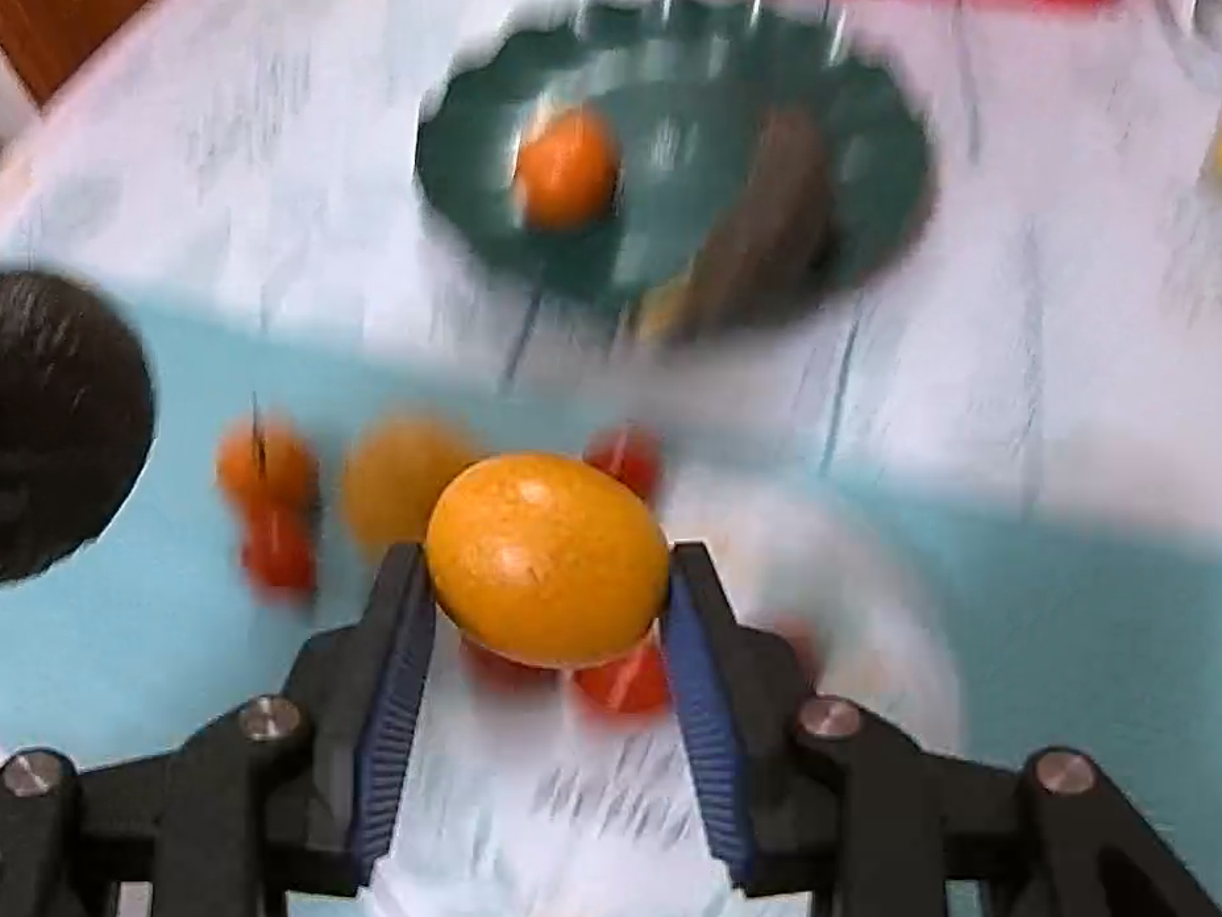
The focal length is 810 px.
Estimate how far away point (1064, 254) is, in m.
0.310
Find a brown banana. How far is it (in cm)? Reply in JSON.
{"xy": [761, 220], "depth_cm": 27.9}
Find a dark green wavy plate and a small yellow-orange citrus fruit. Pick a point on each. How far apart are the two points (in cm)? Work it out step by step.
Dark green wavy plate: at (886, 161), depth: about 33.2 cm
Small yellow-orange citrus fruit: at (547, 559), depth: about 10.3 cm
Difference in the image plane: about 19.1 cm
Depth difference = 33.2 - 10.3 = 22.9 cm
Distance = sqrt(difference in the image plane^2 + depth difference^2) = sqrt(19.1^2 + 22.9^2) = 29.8 cm
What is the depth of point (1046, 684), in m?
0.215
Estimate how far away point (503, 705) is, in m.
0.247
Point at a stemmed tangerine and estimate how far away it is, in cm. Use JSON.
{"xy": [264, 467], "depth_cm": 27.4}
